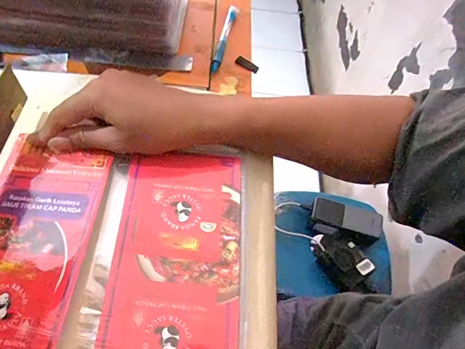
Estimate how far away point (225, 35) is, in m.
0.46
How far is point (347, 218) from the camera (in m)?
0.68
